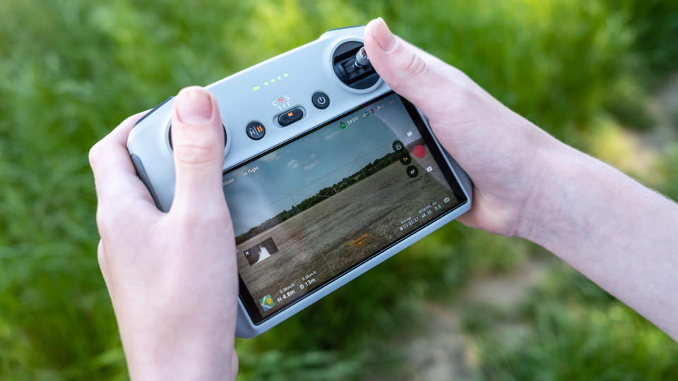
The true width of the drone remote controller at x=313, y=173 is sixteen centimetres.
